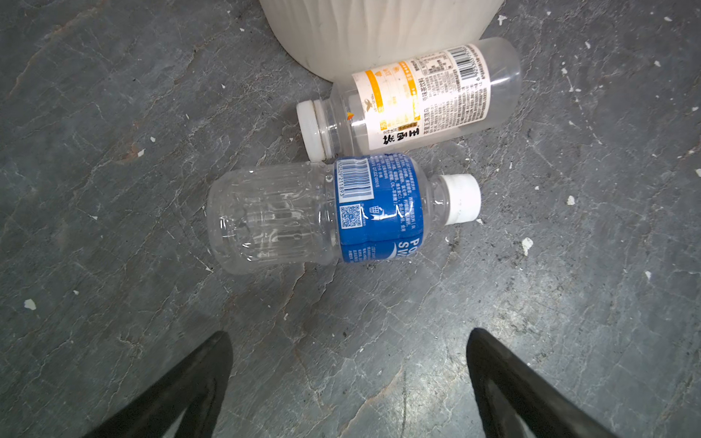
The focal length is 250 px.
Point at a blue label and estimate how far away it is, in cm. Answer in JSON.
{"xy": [378, 195], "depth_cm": 13.1}
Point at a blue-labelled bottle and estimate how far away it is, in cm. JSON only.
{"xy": [359, 208], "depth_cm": 13.0}
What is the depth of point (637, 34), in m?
0.228
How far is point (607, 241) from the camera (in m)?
0.190
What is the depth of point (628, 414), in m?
0.166
